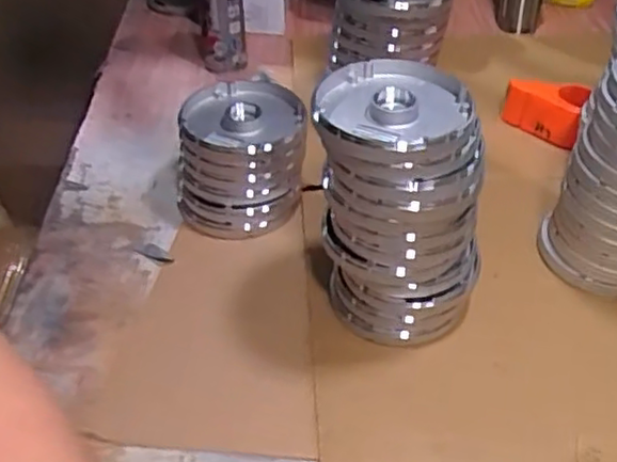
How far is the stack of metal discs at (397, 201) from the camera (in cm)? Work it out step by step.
Opposite edges: (391, 59), (418, 345)
Physical span ≈ 26.8 cm
Span in the image = √((418 - 391)² + (345 - 59)²) = 287 px
Focal length ≈ 710 px
Distance from the camera = focal length · physical span / span in the image = 710 · 26.8 / 287 = 66.3 cm
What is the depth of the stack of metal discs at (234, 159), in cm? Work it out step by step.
Opposite edges: (241, 80), (241, 239)
Physical span ≈ 18.5 cm
Span in the image = 239 - 80 = 159 px
Distance from the camera = focal length · physical span / span in the image = 710 · 18.5 / 159 = 82.6 cm
